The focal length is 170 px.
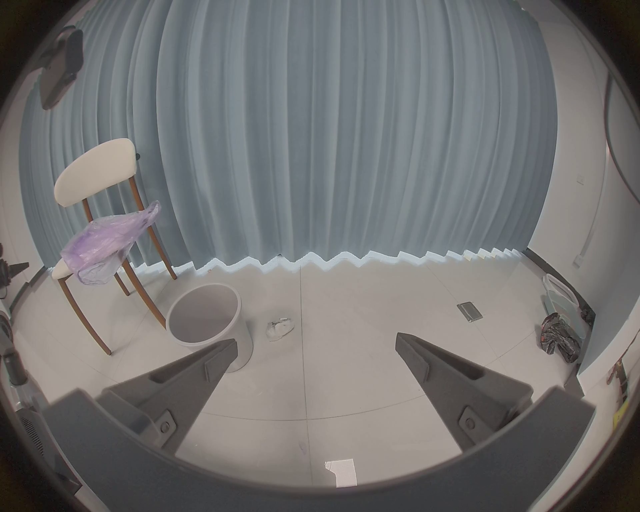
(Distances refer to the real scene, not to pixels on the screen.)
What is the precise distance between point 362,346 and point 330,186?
0.649m

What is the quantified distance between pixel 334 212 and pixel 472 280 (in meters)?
0.864

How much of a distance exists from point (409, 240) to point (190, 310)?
1.088 m

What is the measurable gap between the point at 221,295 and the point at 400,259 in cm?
91.6

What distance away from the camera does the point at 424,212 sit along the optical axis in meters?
0.841

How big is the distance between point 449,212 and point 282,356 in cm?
109.8

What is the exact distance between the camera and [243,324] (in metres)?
0.456

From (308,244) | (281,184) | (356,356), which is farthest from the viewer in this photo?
(308,244)

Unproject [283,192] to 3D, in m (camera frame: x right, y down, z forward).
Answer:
(-0.164, -0.287, 0.745)

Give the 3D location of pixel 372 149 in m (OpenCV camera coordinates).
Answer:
(0.229, -0.467, 0.663)

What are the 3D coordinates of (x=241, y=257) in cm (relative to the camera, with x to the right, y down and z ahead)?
(-45.4, 0.6, 96.0)

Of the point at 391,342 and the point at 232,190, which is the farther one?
the point at 232,190

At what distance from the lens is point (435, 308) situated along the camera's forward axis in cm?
65.4

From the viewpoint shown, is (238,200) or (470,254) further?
(470,254)

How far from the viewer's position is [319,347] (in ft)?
1.804

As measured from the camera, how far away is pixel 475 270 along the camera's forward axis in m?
0.851

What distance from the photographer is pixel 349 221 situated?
85.1 centimetres

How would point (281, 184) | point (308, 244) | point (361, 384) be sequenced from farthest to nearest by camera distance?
point (308, 244), point (281, 184), point (361, 384)

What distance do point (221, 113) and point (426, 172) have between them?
3.236 feet

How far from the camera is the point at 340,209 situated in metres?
0.808

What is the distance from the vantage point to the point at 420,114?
0.570m

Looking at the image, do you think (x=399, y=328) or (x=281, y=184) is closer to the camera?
(x=399, y=328)

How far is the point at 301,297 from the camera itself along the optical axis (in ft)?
2.429
